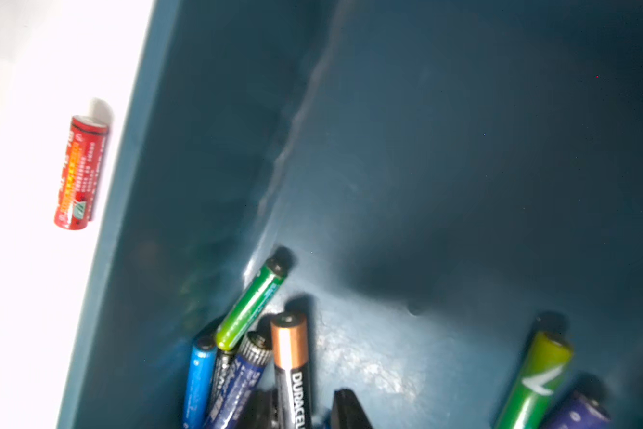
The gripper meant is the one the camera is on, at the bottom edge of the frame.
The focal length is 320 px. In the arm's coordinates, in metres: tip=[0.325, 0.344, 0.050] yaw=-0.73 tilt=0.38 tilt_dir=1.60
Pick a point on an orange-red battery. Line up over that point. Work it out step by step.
Orange-red battery: at (89, 131)
Going straight down, the gripper lands at: (320, 337)
Gap right in the picture ≈ -0.101 m
Gap up in the picture ≈ 0.077 m
Picture right, in the arm's axes = (cos(yaw), sin(yaw)) = (cos(-0.73), sin(-0.73)) = (0.745, -0.667)
Picture up, in the arm's axes = (-sin(yaw), cos(yaw)) = (0.667, 0.745)
Move = gap right * picture right + gap up * picture up = -0.101 * (0.745, -0.667) + 0.077 * (0.667, 0.745) = (-0.024, 0.125) m
Target = tip + move = (0.325, 0.344) + (-0.024, 0.125) = (0.301, 0.469) m
Length of the move = sqrt((-0.024)^2 + 0.125^2) = 0.127 m
Lined up to begin with (within 0.02 m)? 0.127 >= 0.02, so no
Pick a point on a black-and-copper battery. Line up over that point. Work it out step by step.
Black-and-copper battery: at (288, 324)
Going straight down, the gripper lands at: (320, 337)
Gap right in the picture ≈ -0.010 m
Gap up in the picture ≈ 0.008 m
Picture right, in the arm's axes = (cos(yaw), sin(yaw)) = (cos(-0.73), sin(-0.73)) = (0.745, -0.667)
Picture up, in the arm's axes = (-sin(yaw), cos(yaw)) = (0.667, 0.745)
Move = gap right * picture right + gap up * picture up = -0.010 * (0.745, -0.667) + 0.008 * (0.667, 0.745) = (-0.002, 0.013) m
Target = tip + move = (0.325, 0.344) + (-0.002, 0.013) = (0.323, 0.357) m
Length of the move = sqrt((-0.002)^2 + 0.013^2) = 0.013 m
Lined up to begin with (within 0.02 m)? 0.013 < 0.02, so yes
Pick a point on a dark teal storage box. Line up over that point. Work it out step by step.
Dark teal storage box: at (464, 114)
Going straight down, the gripper lands at: (320, 337)
Gap right in the picture ≈ 0.046 m
Gap up in the picture ≈ 0.080 m
Picture right, in the arm's axes = (cos(yaw), sin(yaw)) = (cos(-0.73), sin(-0.73)) = (0.745, -0.667)
Picture up, in the arm's axes = (-sin(yaw), cos(yaw)) = (0.667, 0.745)
Move = gap right * picture right + gap up * picture up = 0.046 * (0.745, -0.667) + 0.080 * (0.667, 0.745) = (0.088, 0.029) m
Target = tip + move = (0.325, 0.344) + (0.088, 0.029) = (0.413, 0.373) m
Length of the move = sqrt(0.088^2 + 0.029^2) = 0.093 m
Lined up to begin with (within 0.02 m)? 0.093 >= 0.02, so no
